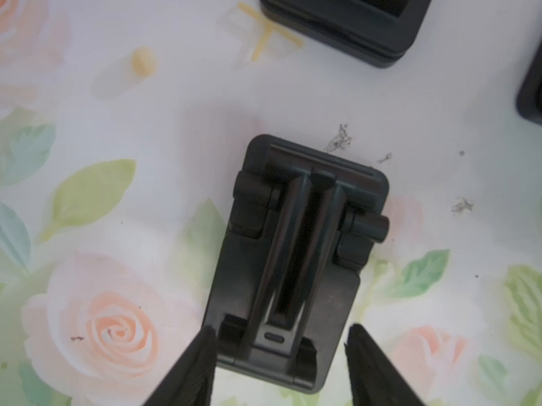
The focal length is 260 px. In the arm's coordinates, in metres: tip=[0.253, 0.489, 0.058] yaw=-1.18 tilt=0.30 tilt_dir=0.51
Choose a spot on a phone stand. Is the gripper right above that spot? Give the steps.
Phone stand: at (294, 266)
Where the gripper would land: (284, 309)
Offset right in the image: about 0.003 m
Offset up in the image: about 0.018 m
Image right, in the arm's axes = (cos(yaw), sin(yaw)) = (cos(-1.18), sin(-1.18)) = (0.381, -0.925)
Image up, in the arm's axes = (-sin(yaw), cos(yaw)) = (0.925, 0.381)
Move = offset right * image right + offset up * image up = 0.003 * (0.381, -0.925) + 0.018 * (0.925, 0.381) = (0.018, 0.004) m
Target = tip + move = (0.253, 0.489) + (0.018, 0.004) = (0.271, 0.493) m
Length of the move = sqrt(0.018^2 + 0.004^2) = 0.018 m
Lined up (within 0.02 m)? 0.018 < 0.02, so yes
